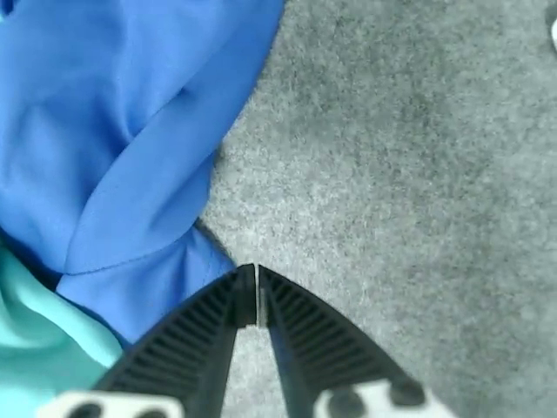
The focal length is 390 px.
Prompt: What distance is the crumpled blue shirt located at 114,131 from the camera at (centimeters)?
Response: 16.7 cm.

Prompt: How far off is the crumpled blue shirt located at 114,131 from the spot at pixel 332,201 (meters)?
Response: roughly 0.103 m

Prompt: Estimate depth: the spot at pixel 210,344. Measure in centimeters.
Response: Looks like 9.3 cm.

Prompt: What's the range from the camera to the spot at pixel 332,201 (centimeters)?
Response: Roughly 19.2 cm.

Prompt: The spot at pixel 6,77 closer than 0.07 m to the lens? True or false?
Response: False

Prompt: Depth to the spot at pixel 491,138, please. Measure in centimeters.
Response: 18.3 cm or so.

